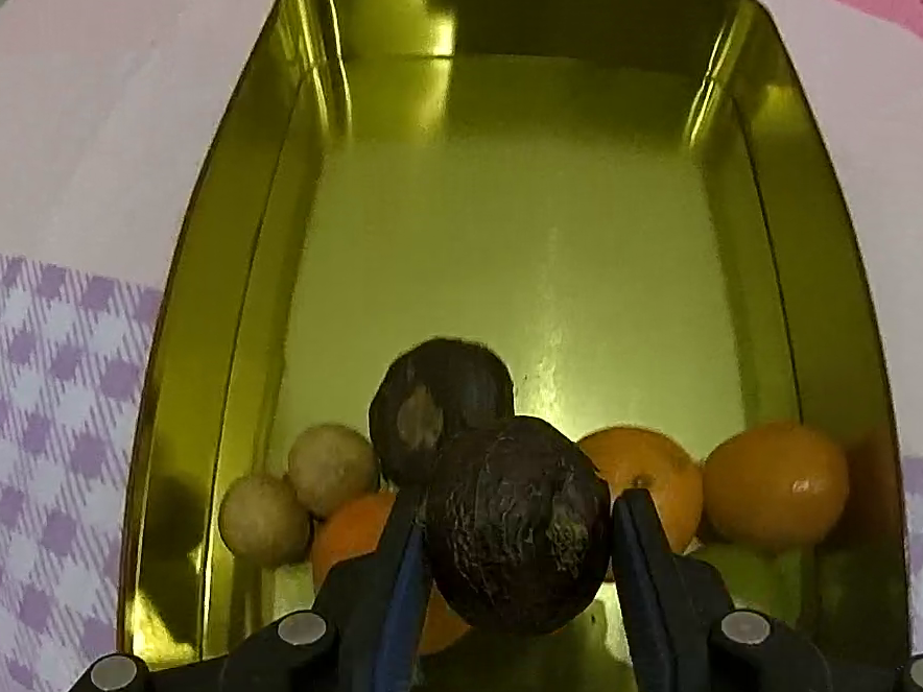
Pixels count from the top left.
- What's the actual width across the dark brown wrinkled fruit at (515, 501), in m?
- 0.031 meters
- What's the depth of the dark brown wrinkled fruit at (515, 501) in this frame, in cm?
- 10.1 centimeters
